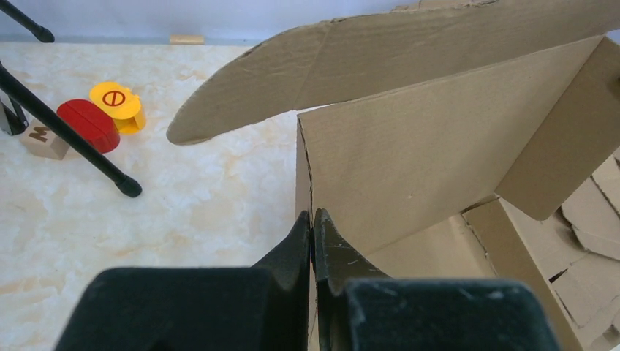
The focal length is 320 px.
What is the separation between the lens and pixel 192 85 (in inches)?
17.62

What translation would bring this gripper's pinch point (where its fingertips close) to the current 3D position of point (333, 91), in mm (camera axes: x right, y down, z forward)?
(8, -56, -11)

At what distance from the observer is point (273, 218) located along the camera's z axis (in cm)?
38.3

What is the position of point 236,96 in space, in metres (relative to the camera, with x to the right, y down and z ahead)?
(-0.029, -0.029, 0.116)

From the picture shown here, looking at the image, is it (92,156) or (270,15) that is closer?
(92,156)

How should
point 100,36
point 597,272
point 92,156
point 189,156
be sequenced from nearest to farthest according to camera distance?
point 92,156
point 189,156
point 597,272
point 100,36

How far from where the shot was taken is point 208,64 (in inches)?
18.61

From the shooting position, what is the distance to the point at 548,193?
0.943 feet

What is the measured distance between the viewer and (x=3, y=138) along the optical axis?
351mm

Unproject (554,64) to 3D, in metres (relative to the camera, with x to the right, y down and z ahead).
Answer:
(0.167, -0.077, 0.217)

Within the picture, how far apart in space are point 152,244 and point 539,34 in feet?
1.23

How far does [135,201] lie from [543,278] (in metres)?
0.47

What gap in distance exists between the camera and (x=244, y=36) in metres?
0.53

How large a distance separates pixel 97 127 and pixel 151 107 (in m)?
0.08

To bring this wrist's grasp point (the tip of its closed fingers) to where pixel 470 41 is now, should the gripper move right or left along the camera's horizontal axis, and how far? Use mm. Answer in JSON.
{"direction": "right", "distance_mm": 76}

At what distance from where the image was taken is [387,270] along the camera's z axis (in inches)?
14.49

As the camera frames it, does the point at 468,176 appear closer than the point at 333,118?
No

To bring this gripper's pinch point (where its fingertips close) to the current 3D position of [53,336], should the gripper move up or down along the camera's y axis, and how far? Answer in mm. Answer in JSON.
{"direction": "down", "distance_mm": 125}

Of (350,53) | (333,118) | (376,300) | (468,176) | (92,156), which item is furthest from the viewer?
(92,156)

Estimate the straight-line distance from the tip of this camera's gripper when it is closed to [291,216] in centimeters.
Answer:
24.6

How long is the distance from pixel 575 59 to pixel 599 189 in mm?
399

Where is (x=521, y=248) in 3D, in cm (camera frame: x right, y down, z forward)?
(24.3, 8.6, 36.7)

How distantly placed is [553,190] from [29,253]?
1.641 feet

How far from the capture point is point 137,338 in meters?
0.03

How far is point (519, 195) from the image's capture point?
30.9cm

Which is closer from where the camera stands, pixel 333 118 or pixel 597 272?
pixel 333 118

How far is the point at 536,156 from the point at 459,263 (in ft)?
0.55
